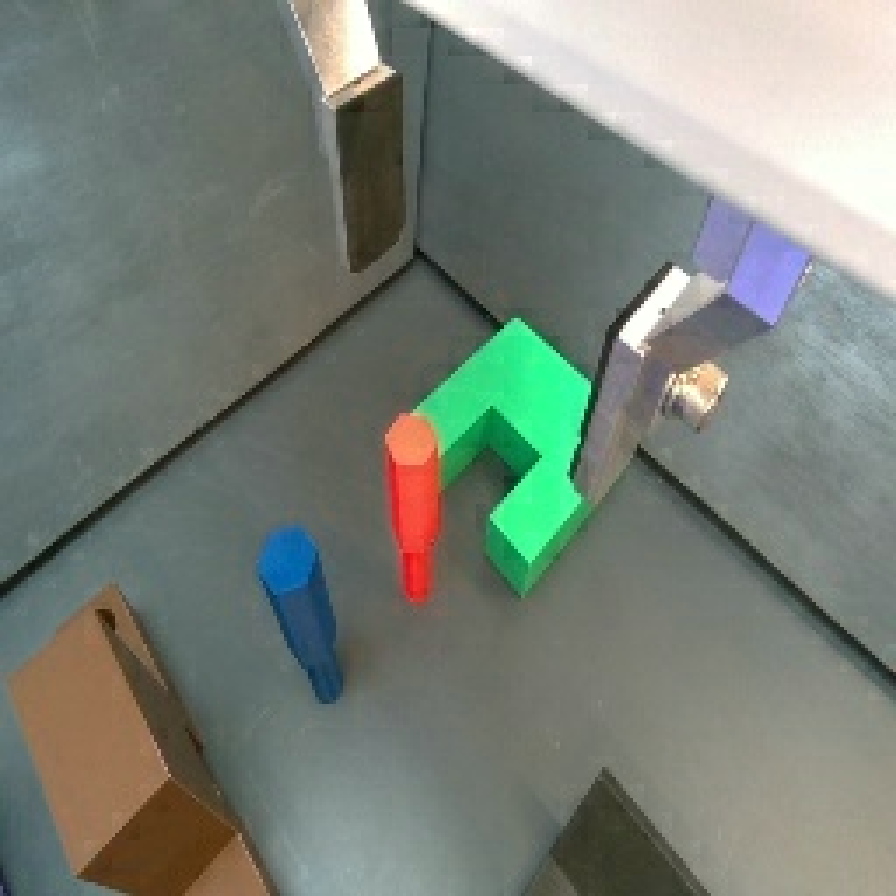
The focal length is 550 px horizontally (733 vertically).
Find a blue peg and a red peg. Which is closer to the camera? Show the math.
Blue peg: at (302, 614), depth ≈ 21.1 cm
Red peg: at (418, 509), depth ≈ 24.3 cm
Compare the depths: 21.1 < 24.3
Closer to the camera: blue peg
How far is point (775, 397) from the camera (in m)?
0.308
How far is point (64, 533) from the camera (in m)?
0.316
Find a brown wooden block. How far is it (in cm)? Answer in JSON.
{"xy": [124, 754], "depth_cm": 17.1}
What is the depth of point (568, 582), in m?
0.311
